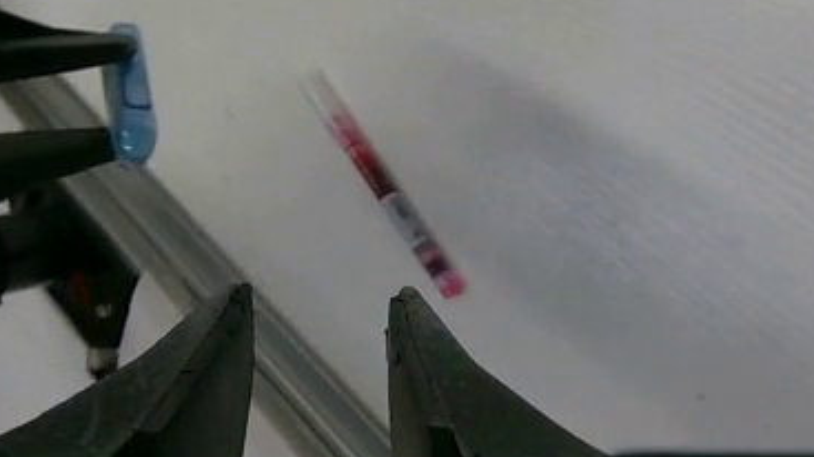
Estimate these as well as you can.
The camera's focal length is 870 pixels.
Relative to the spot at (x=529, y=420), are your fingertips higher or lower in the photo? higher
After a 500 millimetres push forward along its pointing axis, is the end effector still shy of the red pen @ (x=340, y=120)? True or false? false
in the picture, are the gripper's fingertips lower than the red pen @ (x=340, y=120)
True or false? true
